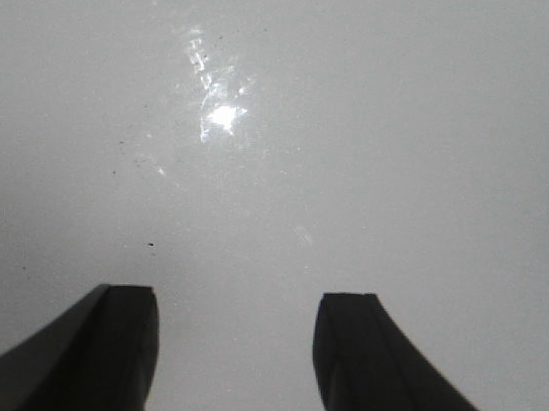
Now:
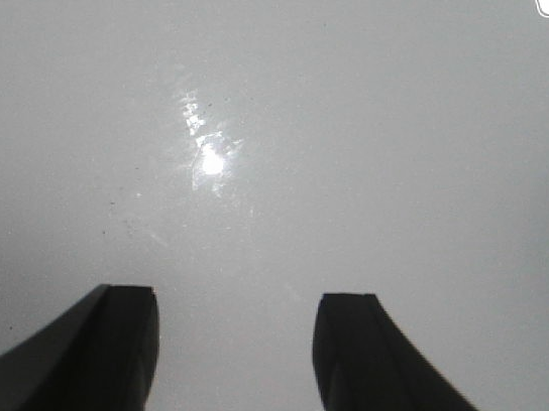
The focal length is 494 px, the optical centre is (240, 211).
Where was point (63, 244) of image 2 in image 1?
[73, 184]
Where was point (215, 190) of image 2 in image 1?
[227, 129]
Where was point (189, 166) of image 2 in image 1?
[199, 103]
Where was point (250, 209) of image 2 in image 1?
[264, 147]
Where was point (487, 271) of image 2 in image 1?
[508, 210]
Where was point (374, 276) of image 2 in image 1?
[391, 216]
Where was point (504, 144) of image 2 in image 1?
[531, 77]
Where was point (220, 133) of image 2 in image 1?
[232, 68]
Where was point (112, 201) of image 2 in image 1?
[121, 141]
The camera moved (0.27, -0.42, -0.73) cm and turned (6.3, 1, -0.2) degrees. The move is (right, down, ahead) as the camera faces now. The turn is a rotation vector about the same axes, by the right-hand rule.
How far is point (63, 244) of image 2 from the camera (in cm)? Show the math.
In image 1: (73, 184)
Lens distortion: small
With the camera's turn undone = (73, 184) rotated by (-6.3, -1, 0.2) degrees = (63, 238)
Parallax in y = 238 − 244 = -6 px, too small to triangulate
Estimated depth ≈ 31.5 cm
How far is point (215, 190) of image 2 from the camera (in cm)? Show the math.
In image 1: (227, 129)
Lens distortion: small
With the camera's turn undone = (227, 129) rotated by (-6.3, -1, 0.2) degrees = (219, 184)
Parallax in y = 184 − 190 = -6 px, too small to triangulate
Estimated depth ≈ 33.0 cm
